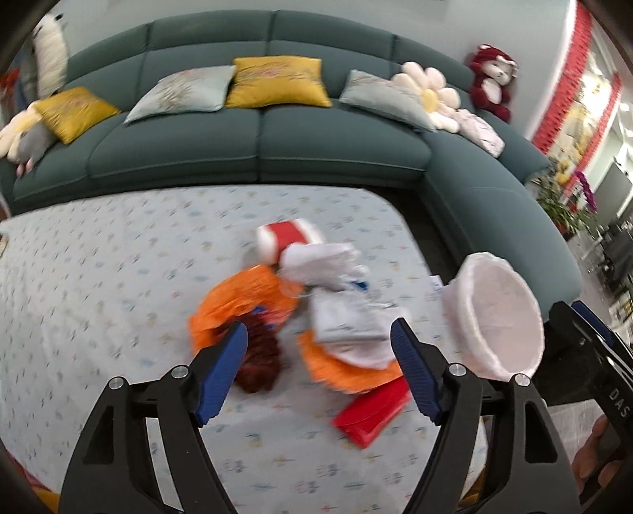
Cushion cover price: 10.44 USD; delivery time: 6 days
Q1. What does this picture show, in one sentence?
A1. A two-fingered gripper with blue pads reaches over a patterned table holding a pile of orange, white and red items, with a bin beside it and a curved green sofa behind.

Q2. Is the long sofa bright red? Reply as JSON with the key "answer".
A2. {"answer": "no"}

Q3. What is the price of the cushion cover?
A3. 10.44 USD

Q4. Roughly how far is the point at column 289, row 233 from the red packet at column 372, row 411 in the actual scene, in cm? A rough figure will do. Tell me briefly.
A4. ~24 centimeters

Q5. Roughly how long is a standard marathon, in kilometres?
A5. About 42.2 kilometres

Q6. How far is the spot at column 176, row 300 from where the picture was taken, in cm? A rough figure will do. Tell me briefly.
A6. 28 centimeters from the camera.

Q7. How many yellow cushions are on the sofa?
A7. There are two yellow cushions.

